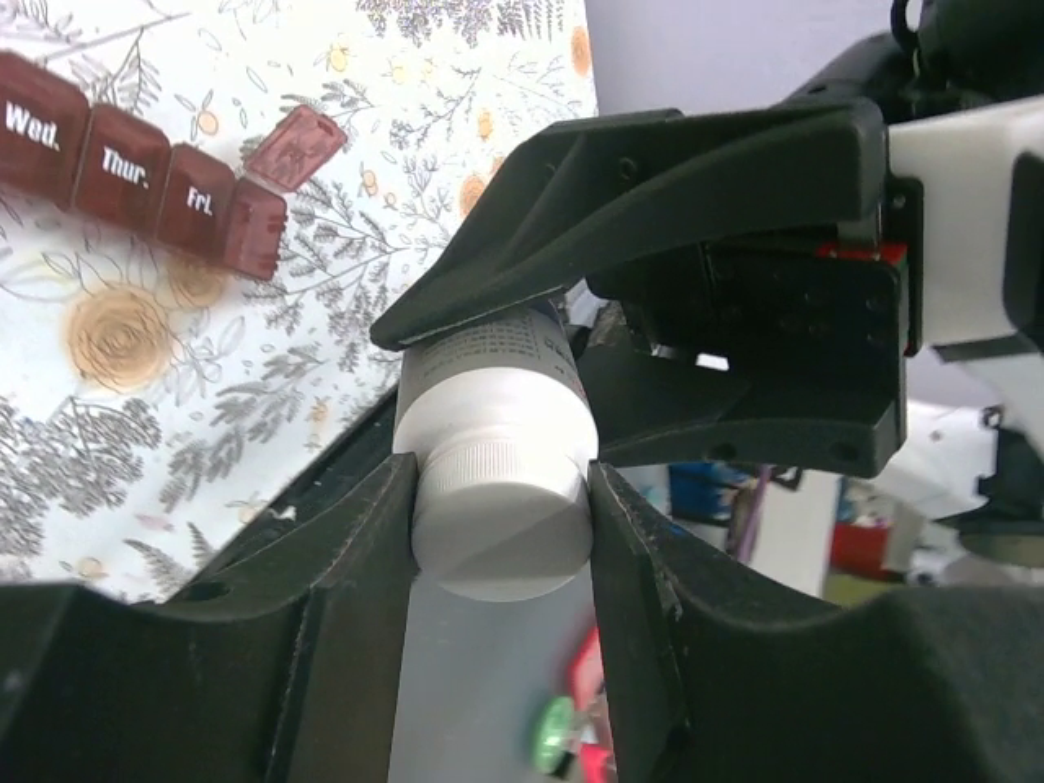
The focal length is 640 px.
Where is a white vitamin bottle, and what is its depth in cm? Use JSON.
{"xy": [495, 420], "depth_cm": 13.8}
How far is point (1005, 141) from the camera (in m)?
0.128
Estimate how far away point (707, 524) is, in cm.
255.8
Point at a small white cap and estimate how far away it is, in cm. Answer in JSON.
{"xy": [501, 513], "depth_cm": 12.7}
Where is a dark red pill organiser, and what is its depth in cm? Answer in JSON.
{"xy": [103, 163], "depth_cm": 21.3}
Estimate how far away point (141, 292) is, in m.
0.252
